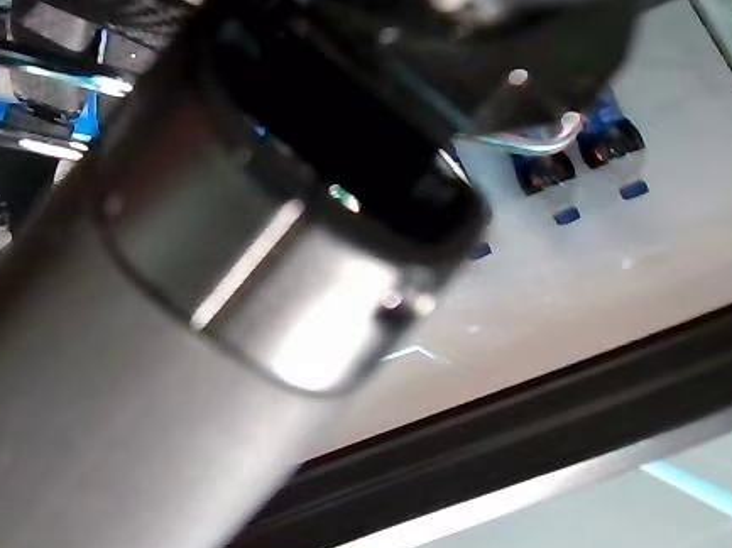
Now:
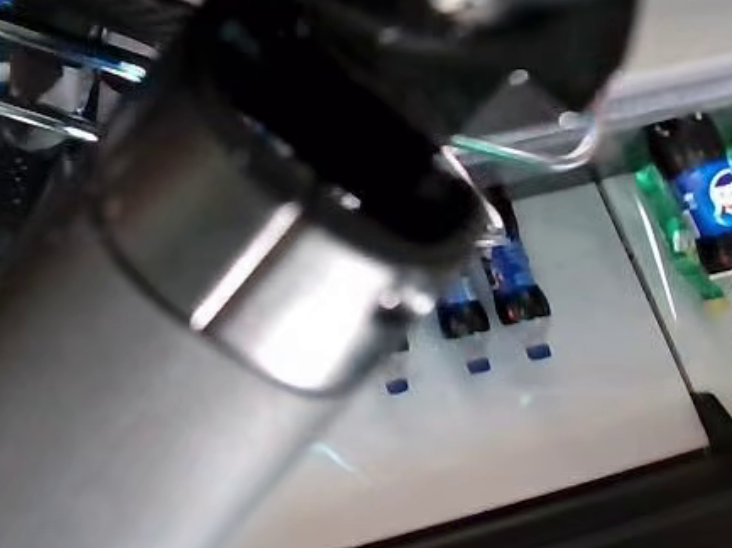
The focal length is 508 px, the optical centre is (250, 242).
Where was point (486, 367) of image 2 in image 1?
[575, 216]
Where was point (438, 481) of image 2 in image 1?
[534, 337]
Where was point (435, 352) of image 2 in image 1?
[517, 210]
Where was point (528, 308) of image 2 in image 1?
[618, 145]
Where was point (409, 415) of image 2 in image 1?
[494, 283]
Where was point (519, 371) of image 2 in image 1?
[614, 213]
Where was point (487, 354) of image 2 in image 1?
[575, 202]
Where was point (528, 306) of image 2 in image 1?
[618, 143]
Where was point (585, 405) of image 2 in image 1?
[693, 239]
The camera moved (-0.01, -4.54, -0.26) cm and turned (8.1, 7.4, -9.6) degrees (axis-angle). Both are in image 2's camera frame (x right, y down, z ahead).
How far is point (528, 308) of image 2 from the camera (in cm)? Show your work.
Match in image 1: (618, 145)
Lens distortion: small
Without the rotation = (618, 145) rotated by (-8.1, -7.4, 9.6) degrees = (528, 274)
Parallax in y = 274 - 308 = -34 px
Pixels from centre = 274 - 242 = 32 px
Depth = (focal length * move down - pixels from centre * move ahead) / parallax = (508 * (-4.54) - 32 * (-0.26)) / (-34) = (-2306.32 - (-8.32)) / (-34) = -2298 / (-34) = 67.6 cm
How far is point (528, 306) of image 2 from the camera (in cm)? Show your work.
Match in image 1: (618, 143)
Lens distortion: small
Without the rotation = (618, 143) rotated by (-8.1, -7.4, 9.6) degrees = (528, 272)
Parallax in y = 272 - 306 = -34 px
Pixels from centre = 272 - 242 = 30 px
Depth = (focal length * move down - pixels from centre * move ahead) / parallax = (508 * (-4.54) - 30 * (-0.26)) / (-34) = (-2306.32 - (-7.8)) / (-34) = -2298.52 / (-34) = 67.6 cm
